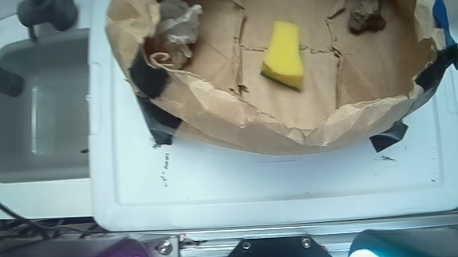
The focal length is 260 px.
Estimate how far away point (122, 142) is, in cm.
28.7
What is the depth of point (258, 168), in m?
0.279
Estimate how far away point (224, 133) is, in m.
0.174
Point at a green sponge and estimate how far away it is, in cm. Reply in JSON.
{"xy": [284, 54], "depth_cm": 25.6}
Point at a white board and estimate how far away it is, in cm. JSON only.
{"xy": [278, 182], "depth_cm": 27.7}
